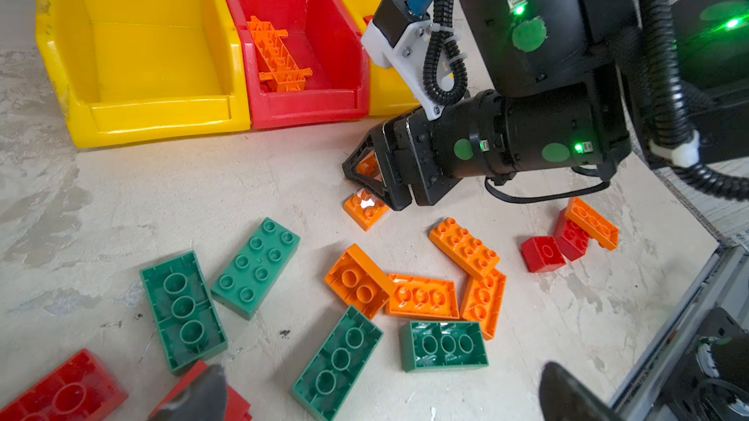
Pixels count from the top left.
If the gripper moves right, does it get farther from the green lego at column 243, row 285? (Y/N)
Y.
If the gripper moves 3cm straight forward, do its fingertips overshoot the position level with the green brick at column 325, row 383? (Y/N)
N.
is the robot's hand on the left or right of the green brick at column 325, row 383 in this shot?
Right.
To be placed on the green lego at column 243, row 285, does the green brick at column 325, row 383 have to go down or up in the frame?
Up.
